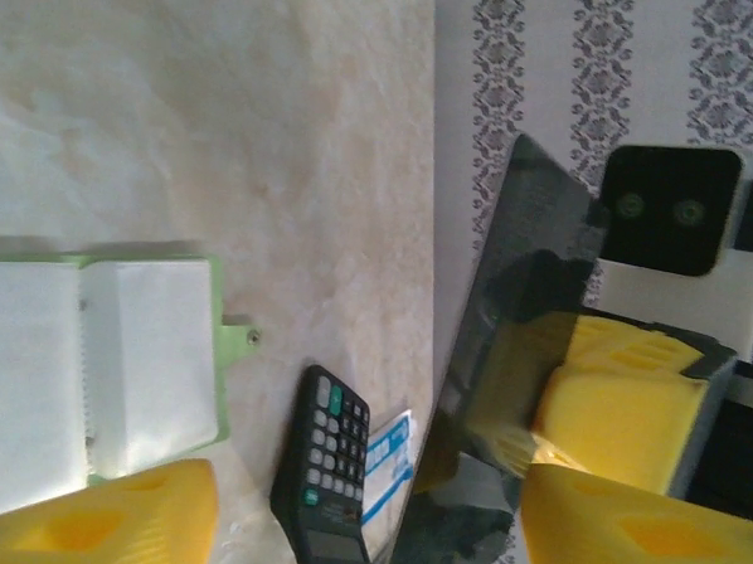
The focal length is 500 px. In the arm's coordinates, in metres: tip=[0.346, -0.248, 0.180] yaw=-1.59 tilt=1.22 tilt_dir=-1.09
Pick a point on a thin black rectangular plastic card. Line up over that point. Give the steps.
Thin black rectangular plastic card: at (505, 365)
Going straight down, the gripper lands at: (368, 487)
Offset right in the image ≈ 0.009 m
Offset up in the image ≈ 0.023 m
Image right, in the arm's axes = (cos(yaw), sin(yaw)) = (cos(-1.59), sin(-1.59)) = (-0.019, -1.000)
Image up, in the arm's axes = (-sin(yaw), cos(yaw)) = (1.000, -0.019)
Move = offset right × image right + offset up × image up = 0.009 × (-0.019, -1.000) + 0.023 × (1.000, -0.019) = (0.023, -0.009) m
Goal = tip + move = (0.346, -0.248) + (0.023, -0.009) = (0.369, -0.257) m
Length of the move = √(0.023² + (-0.009)²) = 0.025 m
Lined up to begin with (within 0.02 m)? 0.025 ≥ 0.02, so no
